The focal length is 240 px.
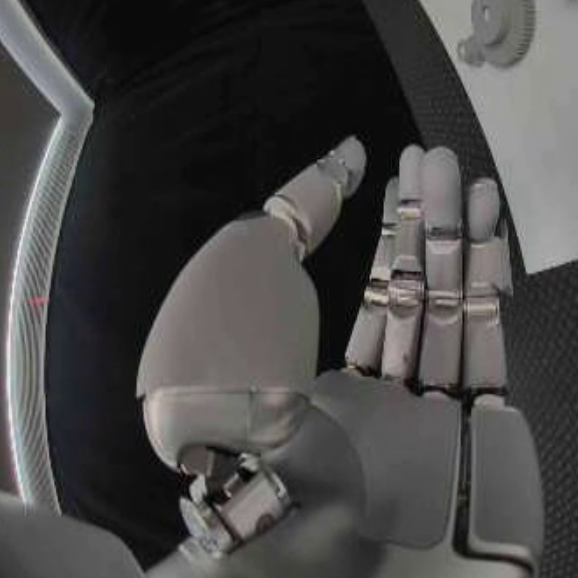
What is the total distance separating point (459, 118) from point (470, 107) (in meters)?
0.02

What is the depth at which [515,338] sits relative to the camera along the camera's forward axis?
0.16 metres

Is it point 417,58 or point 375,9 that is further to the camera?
point 375,9

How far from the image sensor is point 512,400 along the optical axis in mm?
172

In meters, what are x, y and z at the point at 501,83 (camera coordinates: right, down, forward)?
(0.158, -0.121, 0.101)

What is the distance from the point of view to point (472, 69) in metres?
0.13

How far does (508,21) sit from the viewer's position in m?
0.06

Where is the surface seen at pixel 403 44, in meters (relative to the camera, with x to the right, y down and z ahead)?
(0.167, -0.300, 0.253)

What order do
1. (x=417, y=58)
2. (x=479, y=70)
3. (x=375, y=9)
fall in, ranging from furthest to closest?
(x=375, y=9), (x=417, y=58), (x=479, y=70)

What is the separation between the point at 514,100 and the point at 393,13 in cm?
29.3

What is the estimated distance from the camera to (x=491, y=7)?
0.07 meters

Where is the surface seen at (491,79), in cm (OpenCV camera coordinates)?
(15.9, -13.1, 11.1)

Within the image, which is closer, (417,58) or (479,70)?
(479,70)

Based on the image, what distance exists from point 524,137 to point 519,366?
174 mm

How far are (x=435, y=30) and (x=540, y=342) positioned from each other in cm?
28.5

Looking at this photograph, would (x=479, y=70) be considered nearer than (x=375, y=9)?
Yes

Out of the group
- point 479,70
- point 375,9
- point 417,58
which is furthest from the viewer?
point 375,9

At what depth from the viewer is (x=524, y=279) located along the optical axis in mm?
137

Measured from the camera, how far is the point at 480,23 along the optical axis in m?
0.08

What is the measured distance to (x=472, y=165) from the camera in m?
0.18

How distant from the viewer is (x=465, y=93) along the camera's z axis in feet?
0.51

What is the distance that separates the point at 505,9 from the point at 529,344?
218 mm

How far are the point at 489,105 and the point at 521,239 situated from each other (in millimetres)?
97
